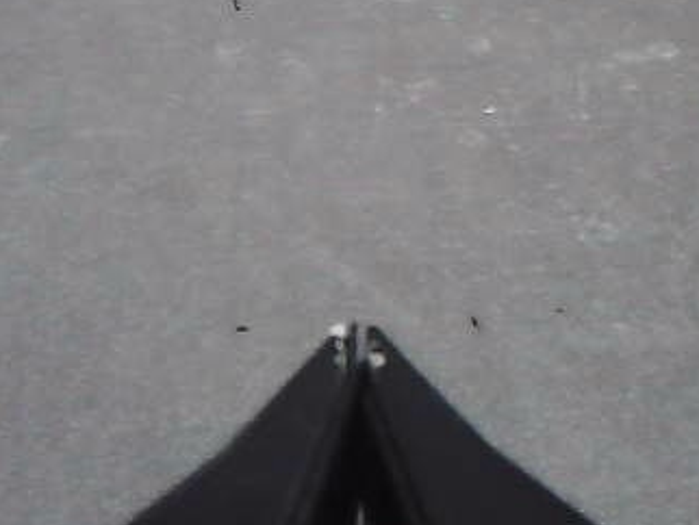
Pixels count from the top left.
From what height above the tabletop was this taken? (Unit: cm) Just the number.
21.3
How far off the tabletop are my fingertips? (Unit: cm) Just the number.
11.7
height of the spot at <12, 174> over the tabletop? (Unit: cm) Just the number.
0.0
